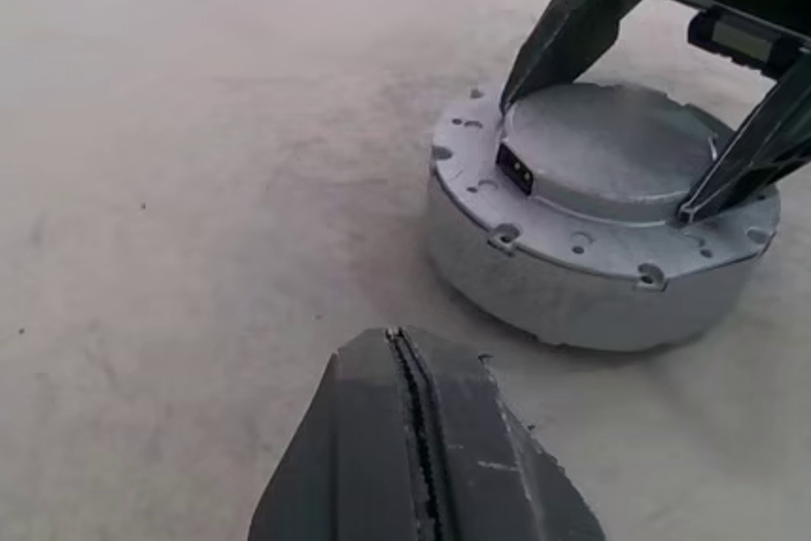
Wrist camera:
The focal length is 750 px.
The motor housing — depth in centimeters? 18.0 centimetres
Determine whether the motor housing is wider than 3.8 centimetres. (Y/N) Y
